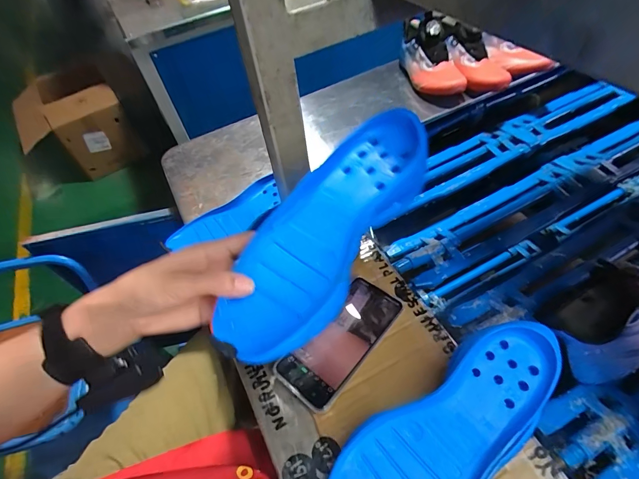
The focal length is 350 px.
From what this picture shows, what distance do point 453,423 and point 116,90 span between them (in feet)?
7.906

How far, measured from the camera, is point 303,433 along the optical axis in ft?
1.214

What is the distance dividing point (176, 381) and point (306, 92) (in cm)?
63.4

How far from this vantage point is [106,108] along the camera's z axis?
1.812 meters

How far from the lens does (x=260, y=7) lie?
0.292 metres

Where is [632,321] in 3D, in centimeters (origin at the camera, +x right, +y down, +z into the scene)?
(33.9, 8.9, 38.5)

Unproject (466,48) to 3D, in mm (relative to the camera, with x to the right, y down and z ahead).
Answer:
(287, -374, 696)

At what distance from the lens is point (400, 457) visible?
0.307 meters

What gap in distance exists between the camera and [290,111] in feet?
1.238

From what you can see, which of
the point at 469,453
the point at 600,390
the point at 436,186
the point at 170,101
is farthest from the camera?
the point at 170,101

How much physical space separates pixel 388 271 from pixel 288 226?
0.228m

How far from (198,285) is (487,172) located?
1.903 ft

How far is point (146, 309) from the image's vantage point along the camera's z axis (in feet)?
0.892

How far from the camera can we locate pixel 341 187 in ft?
0.976

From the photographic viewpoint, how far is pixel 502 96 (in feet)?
2.458

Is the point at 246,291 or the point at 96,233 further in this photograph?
the point at 96,233

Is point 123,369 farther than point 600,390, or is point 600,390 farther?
point 600,390

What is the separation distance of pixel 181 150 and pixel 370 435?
63.1cm

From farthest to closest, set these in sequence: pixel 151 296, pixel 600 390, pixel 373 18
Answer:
pixel 600 390 > pixel 373 18 > pixel 151 296

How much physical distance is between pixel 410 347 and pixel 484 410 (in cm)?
11.2

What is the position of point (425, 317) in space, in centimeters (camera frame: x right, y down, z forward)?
(12.9, 9.6, 43.0)

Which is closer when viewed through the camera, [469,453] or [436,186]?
[469,453]

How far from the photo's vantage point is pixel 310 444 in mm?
363
